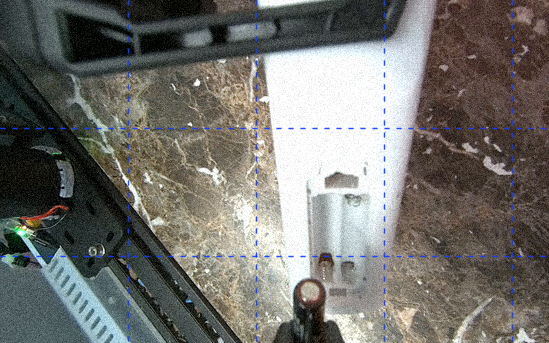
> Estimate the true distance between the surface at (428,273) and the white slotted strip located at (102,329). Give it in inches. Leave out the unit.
12.7
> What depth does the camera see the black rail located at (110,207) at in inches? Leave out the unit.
10.8
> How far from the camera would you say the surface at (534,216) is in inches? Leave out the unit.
6.3
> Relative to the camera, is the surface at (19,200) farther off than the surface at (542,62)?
yes
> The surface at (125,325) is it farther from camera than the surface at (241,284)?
yes
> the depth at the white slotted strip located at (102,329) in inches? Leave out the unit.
11.0
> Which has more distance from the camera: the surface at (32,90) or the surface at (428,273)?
surface at (32,90)
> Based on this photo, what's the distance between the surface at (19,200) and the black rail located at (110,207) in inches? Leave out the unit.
2.5
